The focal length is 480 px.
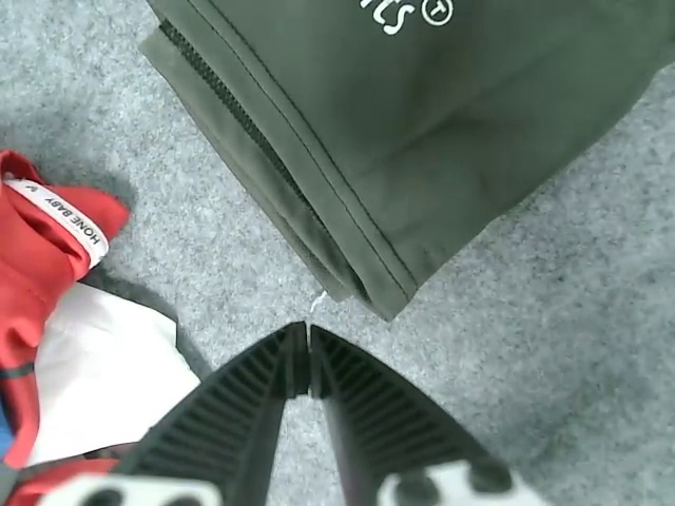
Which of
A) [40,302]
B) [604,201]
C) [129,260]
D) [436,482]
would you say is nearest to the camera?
[436,482]

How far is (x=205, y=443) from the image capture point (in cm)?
8.7

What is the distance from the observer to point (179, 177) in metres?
0.22

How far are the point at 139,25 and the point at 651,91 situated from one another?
21.5 centimetres

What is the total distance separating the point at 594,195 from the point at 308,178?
0.395 feet

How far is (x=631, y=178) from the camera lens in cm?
19.8

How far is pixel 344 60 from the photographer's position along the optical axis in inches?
7.67

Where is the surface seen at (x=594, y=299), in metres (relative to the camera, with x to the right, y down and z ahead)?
(0.113, 0.020, 0.208)

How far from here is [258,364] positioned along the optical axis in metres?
0.11

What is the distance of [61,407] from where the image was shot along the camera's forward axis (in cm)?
20.0

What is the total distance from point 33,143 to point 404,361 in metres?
0.20

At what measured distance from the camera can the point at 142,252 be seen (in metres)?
0.23

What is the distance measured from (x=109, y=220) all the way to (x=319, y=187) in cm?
9.1

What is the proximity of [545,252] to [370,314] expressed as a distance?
0.08 m

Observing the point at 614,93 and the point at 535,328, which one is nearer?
the point at 614,93

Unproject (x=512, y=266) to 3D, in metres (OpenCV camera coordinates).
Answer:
(0.078, 0.005, 0.210)

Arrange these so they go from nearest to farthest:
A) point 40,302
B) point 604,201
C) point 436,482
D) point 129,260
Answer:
point 436,482
point 40,302
point 604,201
point 129,260

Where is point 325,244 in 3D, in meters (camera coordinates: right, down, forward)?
(-0.004, -0.004, 0.203)

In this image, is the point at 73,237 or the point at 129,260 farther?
the point at 129,260

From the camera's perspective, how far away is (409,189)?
19.5 cm

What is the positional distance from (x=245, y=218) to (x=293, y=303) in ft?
0.15

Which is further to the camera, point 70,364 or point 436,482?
point 70,364

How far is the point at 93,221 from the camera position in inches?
7.81
